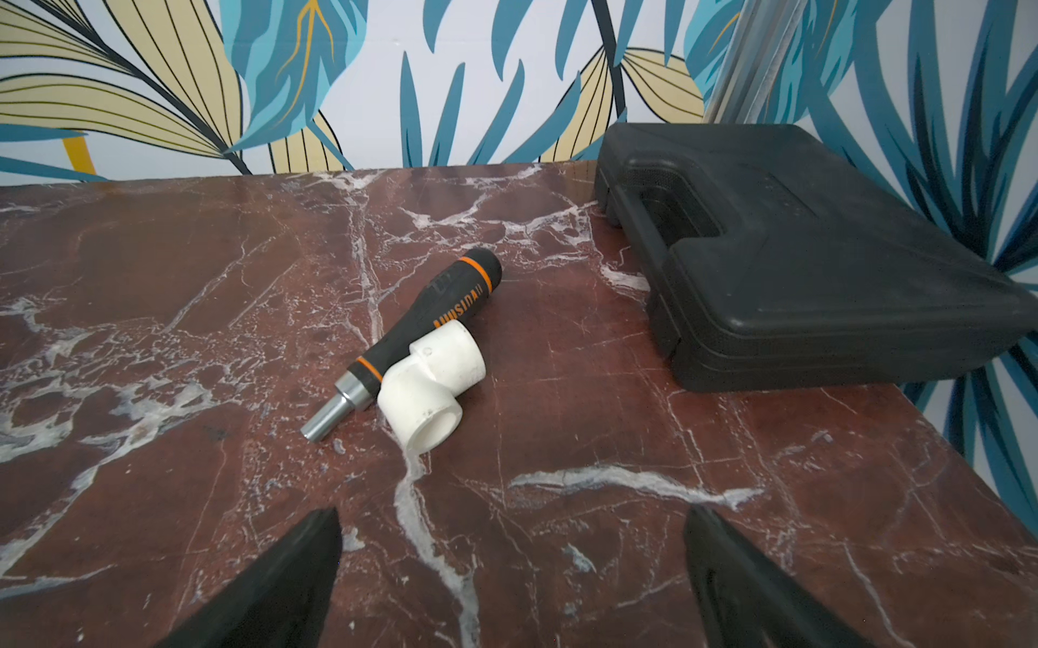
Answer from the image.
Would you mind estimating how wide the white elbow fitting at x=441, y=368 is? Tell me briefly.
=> I'd say 1.6 in.
